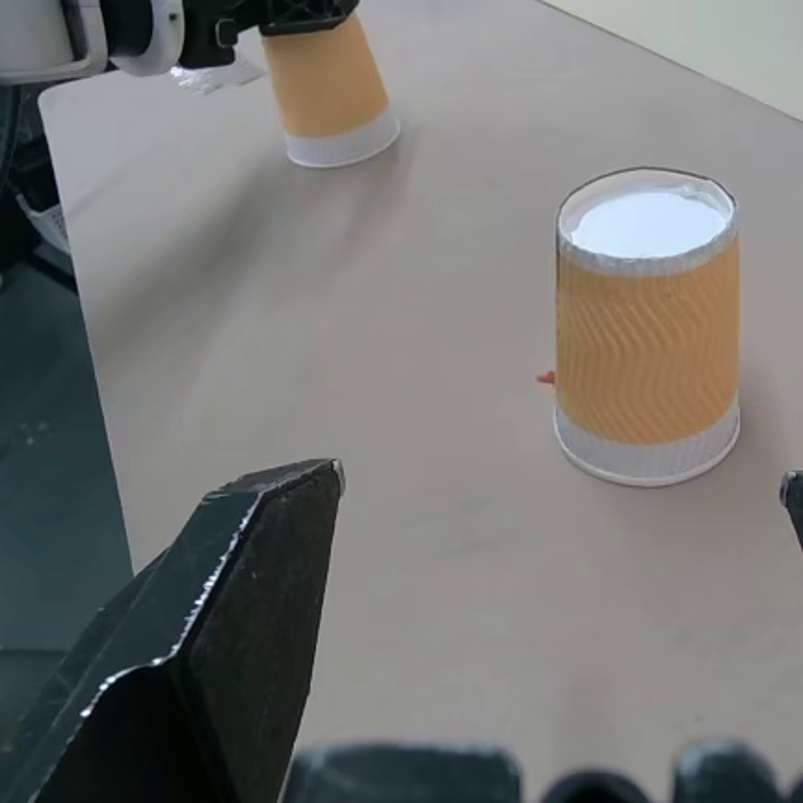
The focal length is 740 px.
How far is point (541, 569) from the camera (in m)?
0.237
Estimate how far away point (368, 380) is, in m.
0.310
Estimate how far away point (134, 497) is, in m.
0.284
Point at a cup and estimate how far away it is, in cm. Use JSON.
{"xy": [647, 417], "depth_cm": 23.1}
